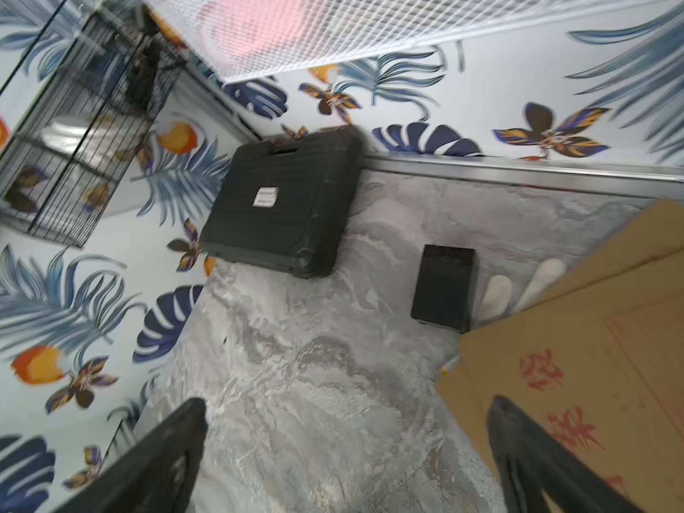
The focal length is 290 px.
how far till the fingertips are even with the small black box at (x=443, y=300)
253 millimeters

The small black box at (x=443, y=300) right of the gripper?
Yes

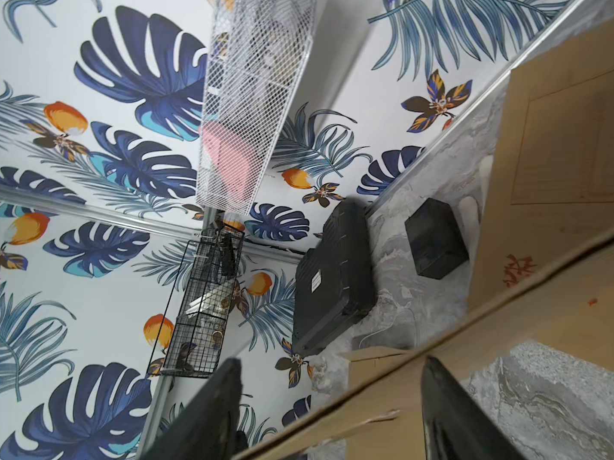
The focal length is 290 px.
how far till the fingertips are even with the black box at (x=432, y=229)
334 millimeters

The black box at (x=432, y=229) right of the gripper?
Yes

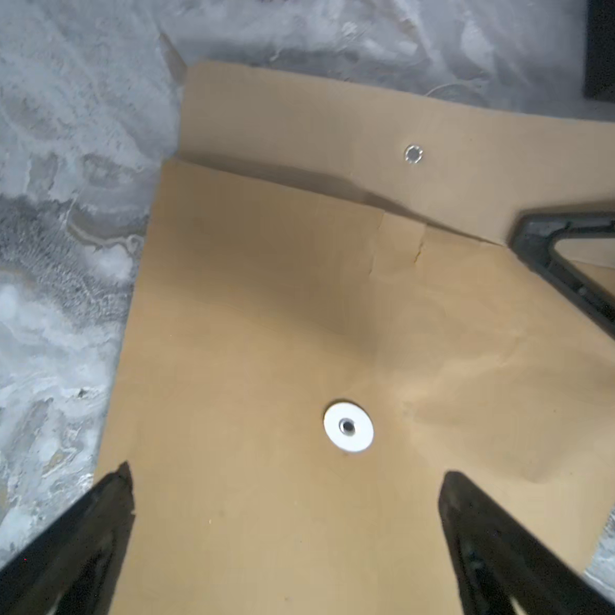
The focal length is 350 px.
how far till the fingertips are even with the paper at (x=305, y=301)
87 millimeters

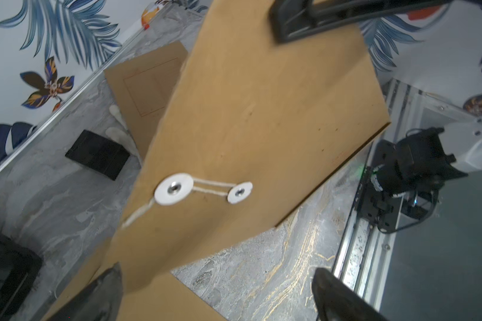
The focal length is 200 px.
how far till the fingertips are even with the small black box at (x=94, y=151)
333 millimeters

